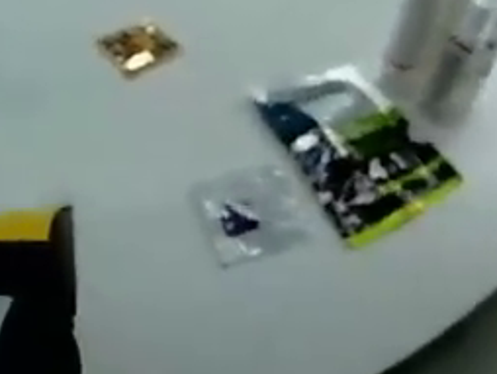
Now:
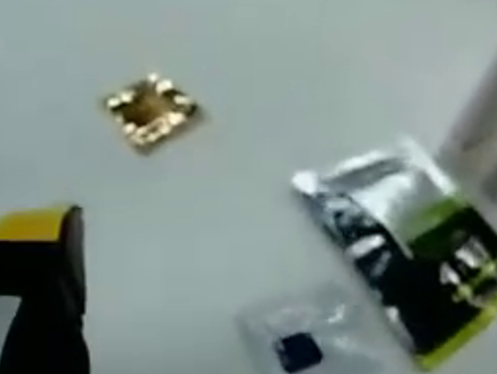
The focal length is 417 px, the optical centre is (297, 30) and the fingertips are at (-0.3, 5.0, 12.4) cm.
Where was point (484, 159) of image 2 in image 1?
[417, 80]
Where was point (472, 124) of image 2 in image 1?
[400, 48]
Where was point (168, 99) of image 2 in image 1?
[153, 38]
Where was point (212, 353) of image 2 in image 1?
[167, 217]
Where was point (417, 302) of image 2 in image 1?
[349, 191]
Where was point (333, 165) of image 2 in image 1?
[283, 82]
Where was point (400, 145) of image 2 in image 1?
[342, 70]
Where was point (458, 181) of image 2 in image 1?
[394, 99]
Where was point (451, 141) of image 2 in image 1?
[386, 66]
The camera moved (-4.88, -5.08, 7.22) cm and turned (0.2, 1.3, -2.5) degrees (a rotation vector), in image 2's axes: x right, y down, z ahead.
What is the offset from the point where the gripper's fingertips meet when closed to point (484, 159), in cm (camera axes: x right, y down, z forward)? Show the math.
Match in image 1: (417, 80)
Lens distortion: too large to triangulate
Depth ≈ 30.0 cm
Right of the camera ≈ 15.1 cm
Down from the camera ≈ 10.3 cm
From the fingertips = (right, down, depth) - fingertips = (15.1, 10.3, 30.0) - (-0.3, 5.0, 12.4) = (15.4, 5.3, 17.6) cm
Would closing now pinch that exact spot? no
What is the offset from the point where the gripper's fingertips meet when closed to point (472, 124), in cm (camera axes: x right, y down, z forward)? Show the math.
Match in image 1: (400, 48)
Lens distortion: too large to triangulate
Depth ≈ 28.7 cm
Right of the camera ≈ 13.1 cm
Down from the camera ≈ 7.0 cm
From the fingertips = (right, down, depth) - fingertips = (13.1, 7.0, 28.7) - (-0.3, 5.0, 12.4) = (13.4, 2.0, 16.3) cm
Would closing now pinch that exact spot? no
